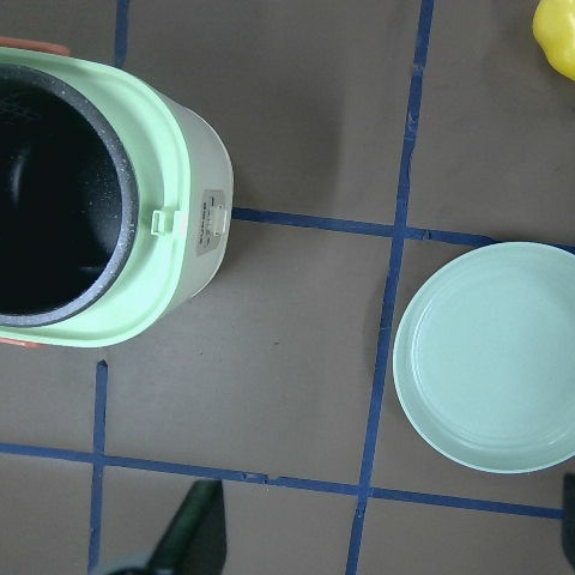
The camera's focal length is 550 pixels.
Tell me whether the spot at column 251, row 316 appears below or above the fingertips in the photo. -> above
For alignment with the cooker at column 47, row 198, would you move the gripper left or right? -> left
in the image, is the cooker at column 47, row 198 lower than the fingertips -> no
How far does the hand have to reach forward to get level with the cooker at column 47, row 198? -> 253 millimeters
